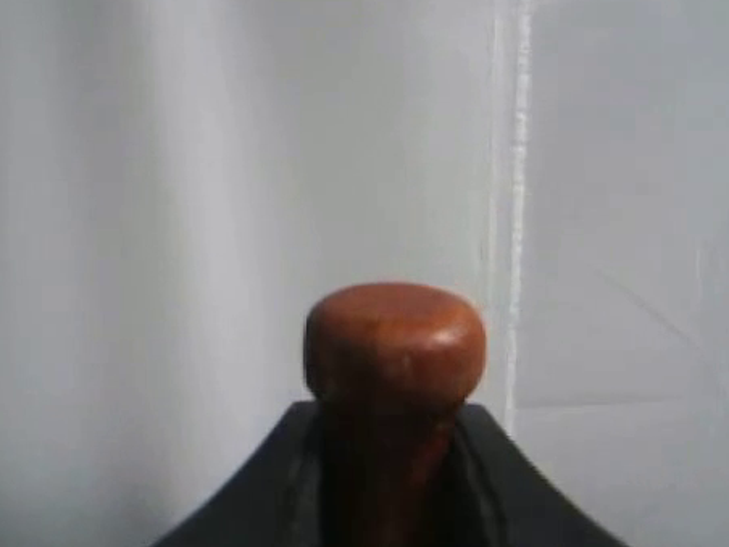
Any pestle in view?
Yes.
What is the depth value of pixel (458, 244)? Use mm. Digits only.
506
